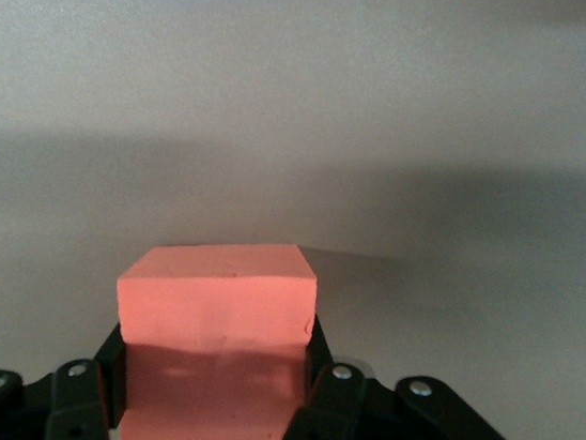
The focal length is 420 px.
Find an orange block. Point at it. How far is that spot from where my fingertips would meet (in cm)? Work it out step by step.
Where the fingertips would meet: pixel (221, 344), depth ≈ 16.4 cm
Orange block: pixel (216, 317), depth ≈ 12.6 cm
Forward = object depth − fingertip depth = 12.6 − 16.4 = -3.8 cm
Right of the fingertips ≈ 0.1 cm
Down from the fingertips ≈ -2.3 cm
Straight-line distance = √(forward² + right² + down²) = √((-3.8)² + 0.1² + (-2.3)²) = 4.4 cm
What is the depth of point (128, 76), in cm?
16.4
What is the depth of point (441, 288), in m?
0.179
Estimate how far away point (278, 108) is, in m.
0.164
